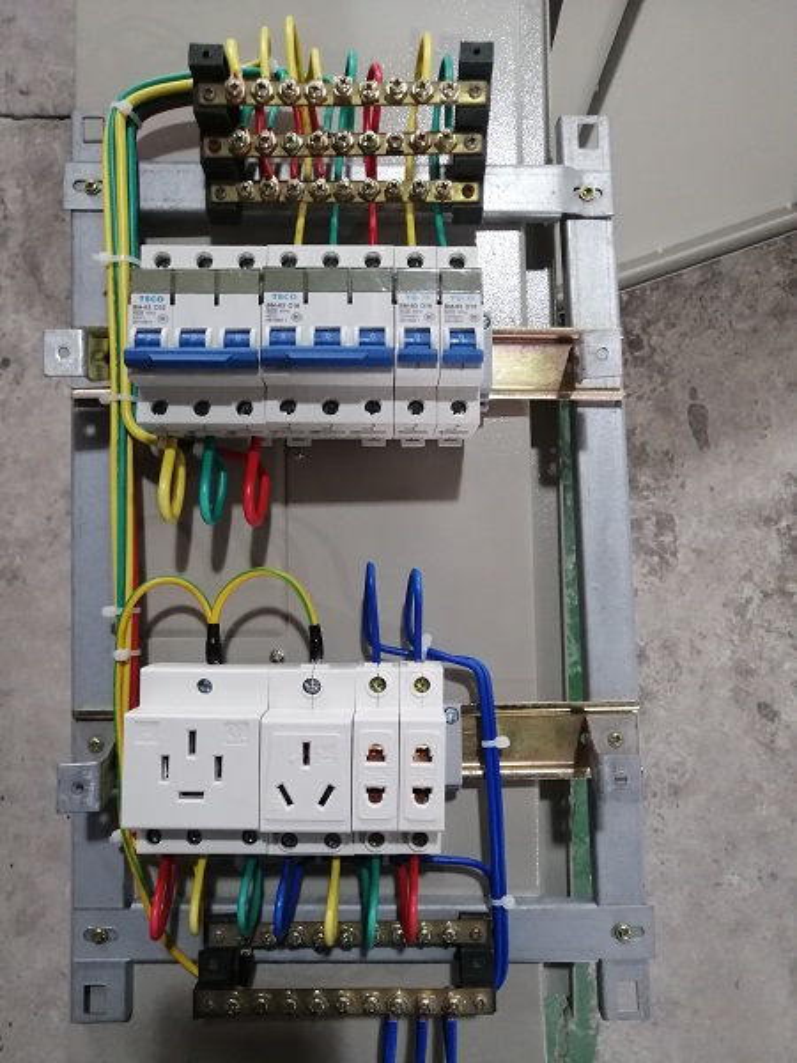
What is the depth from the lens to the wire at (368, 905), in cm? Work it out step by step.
Opposite edges: (369, 857), (369, 950)
Real size across the view ≈ 4.0 cm
Apparent size = 950 - 857 = 93 px
Focal length ≈ 830 px
Distance from the camera = focal length · real size / apparent size = 830 · 4.0 / 93 = 35.7 cm
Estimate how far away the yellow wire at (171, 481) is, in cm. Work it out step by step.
Opposite edges: (176, 439), (167, 522)
Real size across the view ≈ 3.8 cm
Apparent size = √((176 - 167)² + (522 - 439)²) = 83 px
Distance from the camera = focal length · real size / apparent size = 830 · 3.8 / 83 = 38.0 cm
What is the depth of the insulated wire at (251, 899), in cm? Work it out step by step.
Opposite edges: (255, 858), (244, 940)
Real size across the view ≈ 3.6 cm
Apparent size = √((255 - 244)² + (940 - 858)²) = 83 px
Distance from the camera = focal length · real size / apparent size = 830 · 3.6 / 83 = 36.0 cm
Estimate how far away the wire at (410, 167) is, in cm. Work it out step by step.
Opposite edges: (427, 32), (407, 244)
Real size across the view ≈ 9.1 cm
Apparent size = √((427 - 407)² + (244 - 32)²) = 213 px
Distance from the camera = focal length · real size / apparent size = 830 · 9.1 / 213 = 35.5 cm
